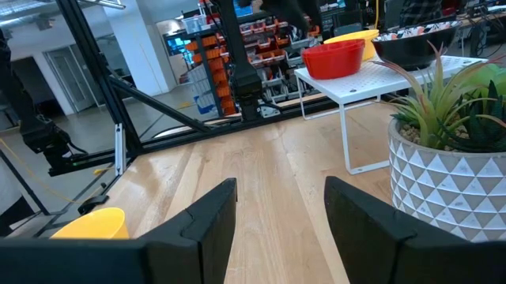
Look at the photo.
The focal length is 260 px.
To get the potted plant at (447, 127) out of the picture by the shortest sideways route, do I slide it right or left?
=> right
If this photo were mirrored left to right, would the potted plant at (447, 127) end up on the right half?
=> no
